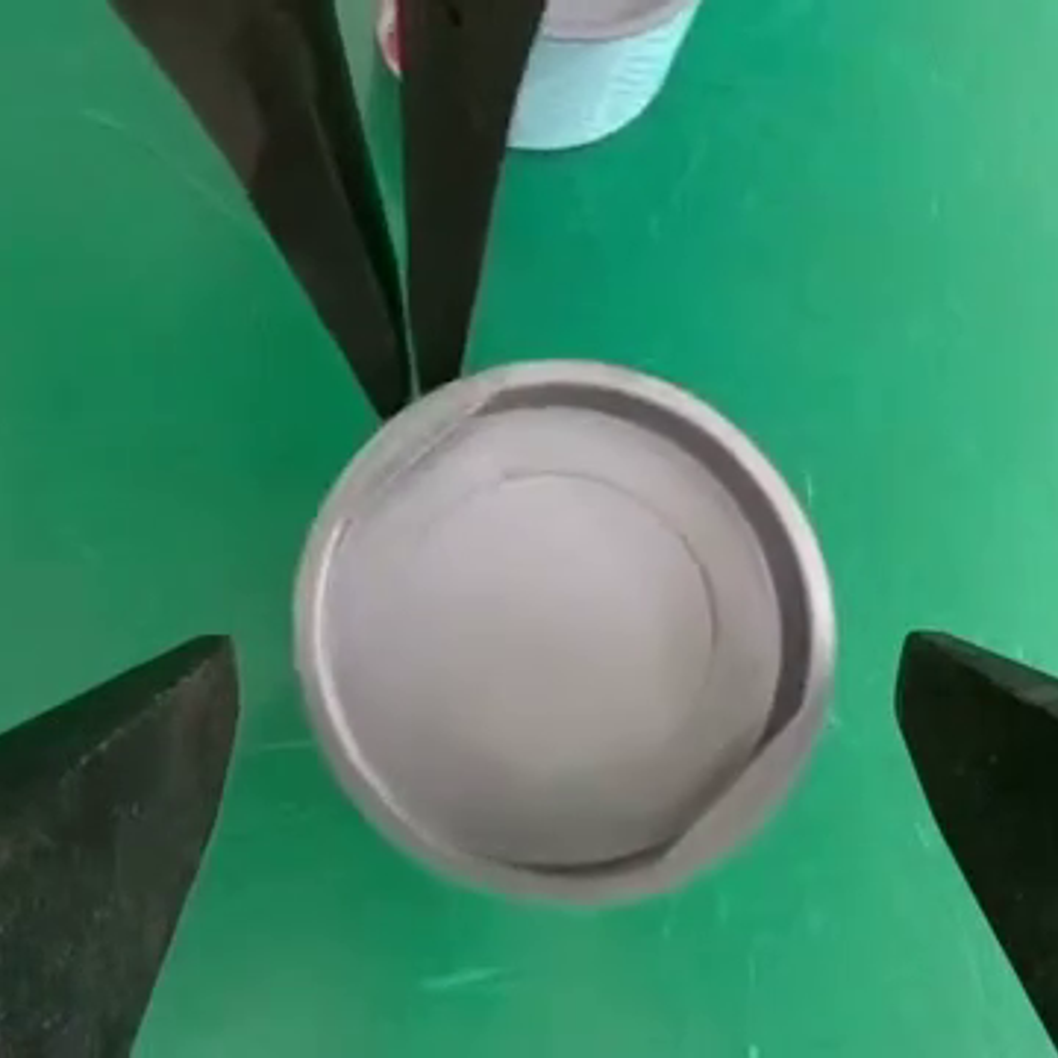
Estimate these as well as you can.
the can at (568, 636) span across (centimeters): 6
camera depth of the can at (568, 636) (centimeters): 11
